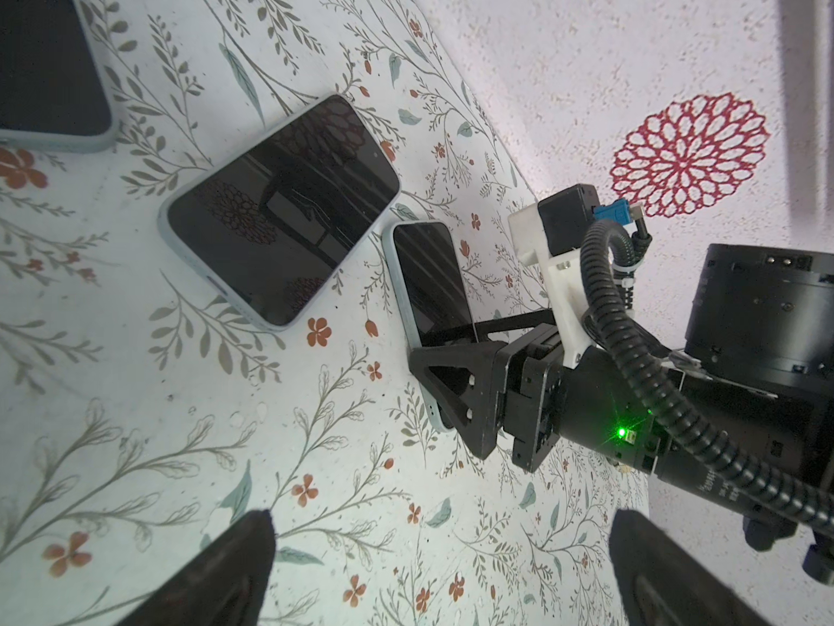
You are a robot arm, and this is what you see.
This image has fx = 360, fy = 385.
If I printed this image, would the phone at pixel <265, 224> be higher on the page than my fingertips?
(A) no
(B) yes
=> (B) yes
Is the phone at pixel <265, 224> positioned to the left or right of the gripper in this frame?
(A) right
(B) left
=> (B) left
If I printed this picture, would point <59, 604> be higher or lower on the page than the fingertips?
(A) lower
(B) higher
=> (A) lower
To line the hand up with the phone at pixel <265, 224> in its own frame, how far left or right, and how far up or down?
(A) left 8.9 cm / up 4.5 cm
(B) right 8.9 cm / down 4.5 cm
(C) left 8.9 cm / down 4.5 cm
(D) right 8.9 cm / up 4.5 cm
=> (A) left 8.9 cm / up 4.5 cm
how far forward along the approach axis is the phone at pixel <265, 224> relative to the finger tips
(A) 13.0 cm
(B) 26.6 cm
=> (A) 13.0 cm
